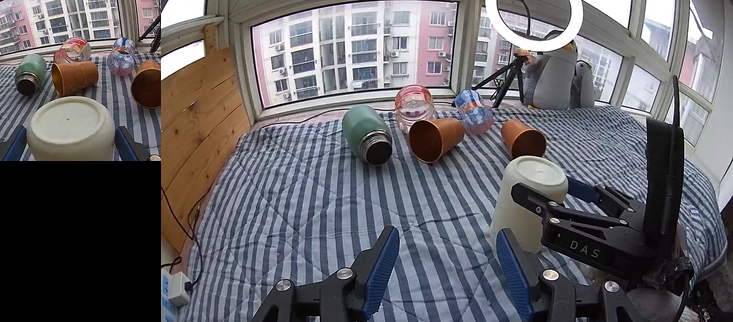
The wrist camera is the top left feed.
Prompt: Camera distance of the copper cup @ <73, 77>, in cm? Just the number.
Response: 29.2

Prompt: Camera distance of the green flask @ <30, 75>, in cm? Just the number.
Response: 32.9

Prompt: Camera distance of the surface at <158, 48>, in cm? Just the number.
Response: 48.7

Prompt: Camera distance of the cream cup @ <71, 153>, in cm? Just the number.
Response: 8.4

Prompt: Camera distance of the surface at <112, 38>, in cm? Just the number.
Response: 61.1

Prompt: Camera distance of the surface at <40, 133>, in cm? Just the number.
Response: 9.6

